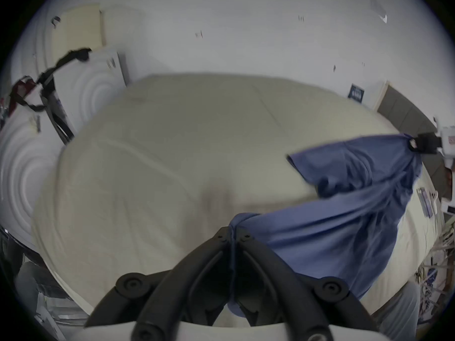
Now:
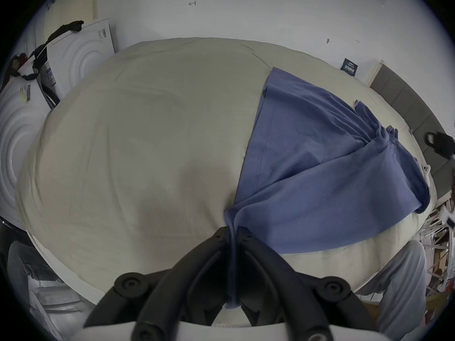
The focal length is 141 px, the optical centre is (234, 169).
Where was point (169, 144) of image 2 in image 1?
[187, 243]
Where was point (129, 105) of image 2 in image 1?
[143, 185]
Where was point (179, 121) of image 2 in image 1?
[194, 217]
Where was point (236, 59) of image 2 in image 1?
[246, 117]
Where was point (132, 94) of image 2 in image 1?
[144, 167]
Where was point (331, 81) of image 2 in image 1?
[341, 126]
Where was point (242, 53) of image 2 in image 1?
[251, 104]
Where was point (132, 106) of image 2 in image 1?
[147, 187]
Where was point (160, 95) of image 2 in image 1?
[172, 177]
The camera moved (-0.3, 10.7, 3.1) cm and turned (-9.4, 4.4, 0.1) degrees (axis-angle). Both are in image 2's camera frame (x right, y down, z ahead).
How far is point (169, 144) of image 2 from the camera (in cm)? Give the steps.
In image 1: (187, 243)
Lens distortion: too large to triangulate
Depth ~ 15.8 cm
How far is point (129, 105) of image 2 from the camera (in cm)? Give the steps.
In image 1: (143, 185)
Lens distortion: too large to triangulate
Depth ~ 19.0 cm
